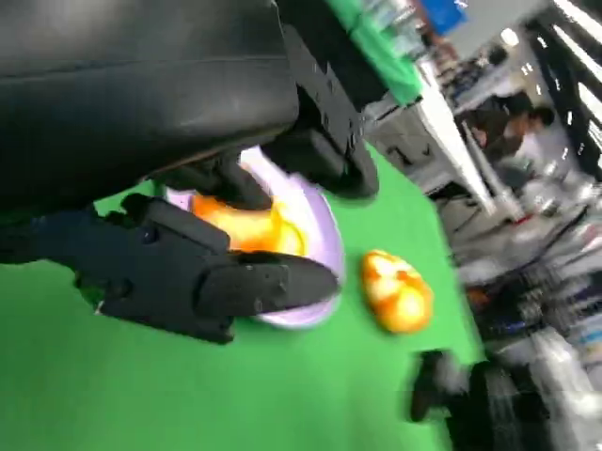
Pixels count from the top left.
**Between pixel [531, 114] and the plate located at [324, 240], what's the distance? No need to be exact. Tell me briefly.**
About 9ft apart.

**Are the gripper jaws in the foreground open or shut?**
Partly open

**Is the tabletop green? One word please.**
Yes

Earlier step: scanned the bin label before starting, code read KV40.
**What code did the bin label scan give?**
The bin label scan read KV40.

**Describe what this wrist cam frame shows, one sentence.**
A black gripper is over a light purple dish holding orange and yellow items on a green surface, with another orange-and-white item beside it and a blurry indoor space with people behind.

